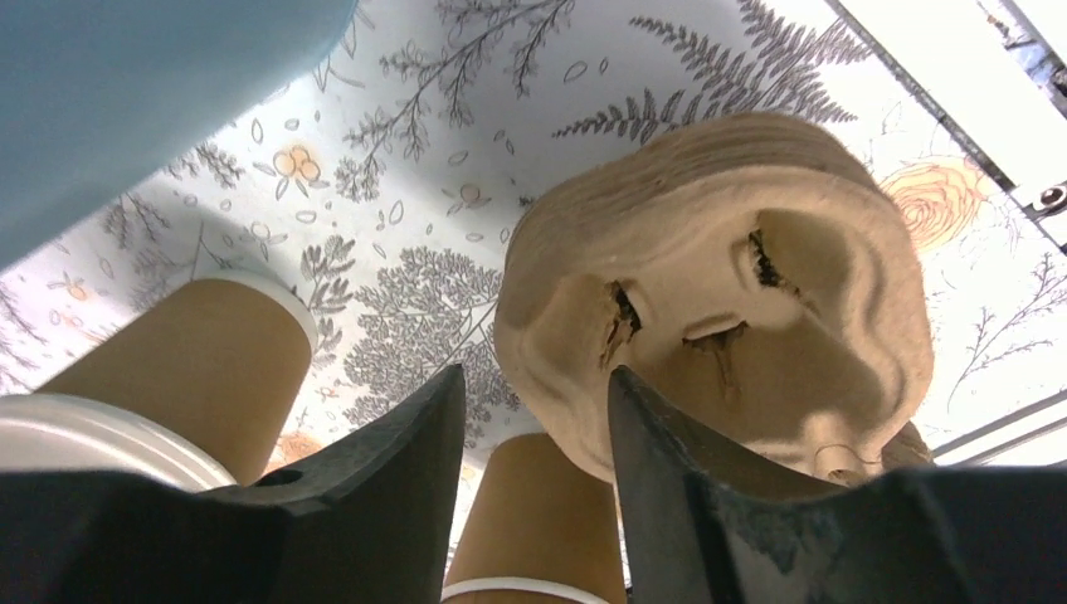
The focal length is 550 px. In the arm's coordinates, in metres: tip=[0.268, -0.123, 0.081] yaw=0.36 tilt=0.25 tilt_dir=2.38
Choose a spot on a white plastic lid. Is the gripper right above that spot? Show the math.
White plastic lid: at (64, 433)
Going straight down, the gripper lands at: (537, 366)
Gap right in the image ≈ -0.137 m
Gap up in the image ≈ -0.018 m
Image right, in the arm's axes = (cos(yaw), sin(yaw)) = (cos(0.36), sin(0.36)) = (0.936, 0.352)
Image up, in the arm's axes = (-sin(yaw), cos(yaw)) = (-0.352, 0.936)
Move = gap right · image right + gap up · image up = -0.137 · (0.936, 0.352) + (-0.018) · (-0.352, 0.936) = (-0.122, -0.065) m
New position = tip + move = (0.268, -0.123) + (-0.122, -0.065) = (0.146, -0.188) m
Length of the move = √((-0.122)² + (-0.065)²) = 0.138 m
Lined up (within 0.02 m)? 0.138 ≥ 0.02, so no
